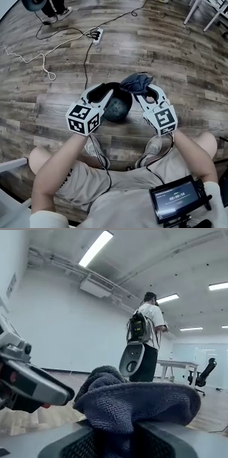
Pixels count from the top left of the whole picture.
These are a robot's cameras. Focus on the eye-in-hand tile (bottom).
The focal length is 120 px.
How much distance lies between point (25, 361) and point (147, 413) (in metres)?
0.22

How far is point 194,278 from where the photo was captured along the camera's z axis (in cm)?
294.7

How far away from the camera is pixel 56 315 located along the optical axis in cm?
294.8

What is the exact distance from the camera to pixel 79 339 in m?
3.27

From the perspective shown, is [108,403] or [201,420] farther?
[201,420]

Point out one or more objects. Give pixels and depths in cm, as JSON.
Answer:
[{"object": "cloth", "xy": [141, 395], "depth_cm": 8.2}]

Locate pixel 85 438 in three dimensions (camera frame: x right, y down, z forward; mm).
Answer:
(-21, 63, 62)

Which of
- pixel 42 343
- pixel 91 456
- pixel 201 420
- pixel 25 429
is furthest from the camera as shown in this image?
pixel 42 343

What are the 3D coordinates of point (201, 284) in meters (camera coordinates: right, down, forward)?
(2.705, -1.989, 3.009)

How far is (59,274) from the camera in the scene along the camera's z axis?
2.95 m

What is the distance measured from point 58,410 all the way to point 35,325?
8.063ft

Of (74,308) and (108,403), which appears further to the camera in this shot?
(74,308)

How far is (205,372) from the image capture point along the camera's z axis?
7.876 feet

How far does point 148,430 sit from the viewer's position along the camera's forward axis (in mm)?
65

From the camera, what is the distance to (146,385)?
0.08 metres

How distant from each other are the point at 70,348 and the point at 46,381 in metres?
3.19

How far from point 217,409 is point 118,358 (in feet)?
10.12

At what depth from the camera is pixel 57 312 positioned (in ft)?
9.70
